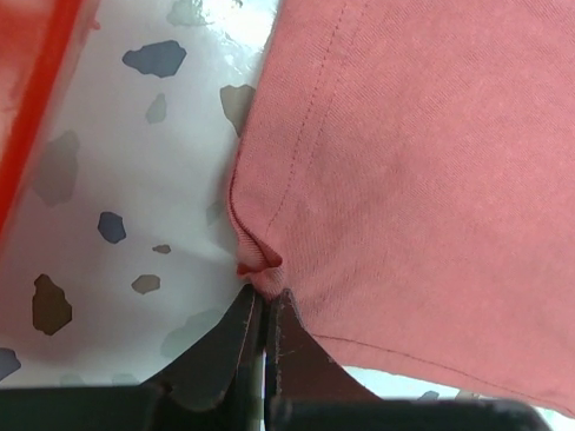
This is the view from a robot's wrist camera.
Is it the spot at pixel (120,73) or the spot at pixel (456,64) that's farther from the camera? That's the spot at pixel (456,64).
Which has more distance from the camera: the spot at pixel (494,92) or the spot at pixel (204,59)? The spot at pixel (494,92).
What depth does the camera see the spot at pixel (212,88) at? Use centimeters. It's 12.9 cm away.
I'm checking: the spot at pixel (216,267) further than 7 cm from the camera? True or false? true
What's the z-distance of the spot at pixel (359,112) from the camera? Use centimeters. About 14.1 cm from the camera.
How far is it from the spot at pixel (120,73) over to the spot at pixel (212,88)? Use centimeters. approx 2.4 cm
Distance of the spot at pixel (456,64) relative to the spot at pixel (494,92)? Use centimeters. Roughly 1.7 cm.
